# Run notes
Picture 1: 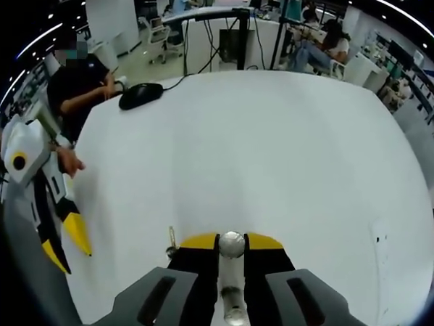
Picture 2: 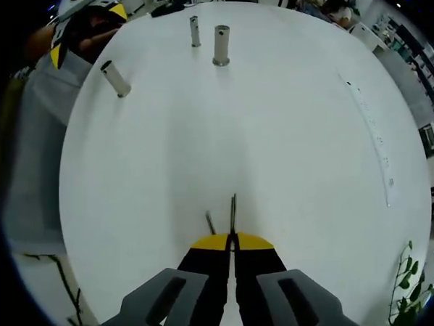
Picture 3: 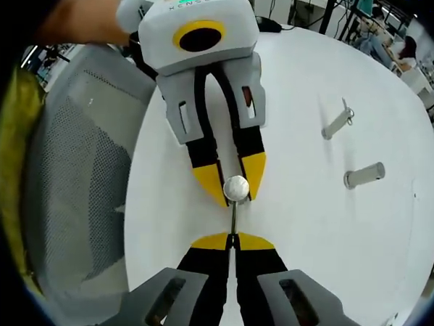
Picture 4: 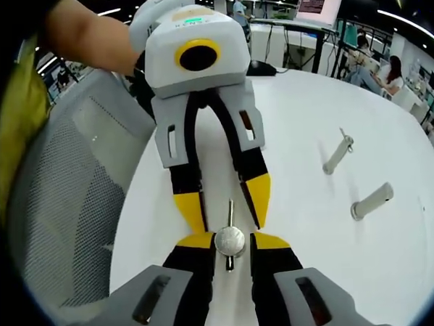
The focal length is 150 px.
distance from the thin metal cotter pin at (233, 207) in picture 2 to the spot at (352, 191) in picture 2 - 16.7 cm
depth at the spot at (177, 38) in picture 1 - 196.5 cm
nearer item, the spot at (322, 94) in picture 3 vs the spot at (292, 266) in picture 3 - The spot at (292, 266) in picture 3
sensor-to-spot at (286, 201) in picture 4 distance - 15.9 cm
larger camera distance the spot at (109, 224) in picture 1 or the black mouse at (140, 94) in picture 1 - The black mouse at (140, 94) in picture 1
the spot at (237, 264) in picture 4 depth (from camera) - 12.6 cm
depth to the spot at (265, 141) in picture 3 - 18.5 cm
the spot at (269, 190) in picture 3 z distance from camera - 16.9 cm
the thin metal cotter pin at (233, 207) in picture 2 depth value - 14.7 cm
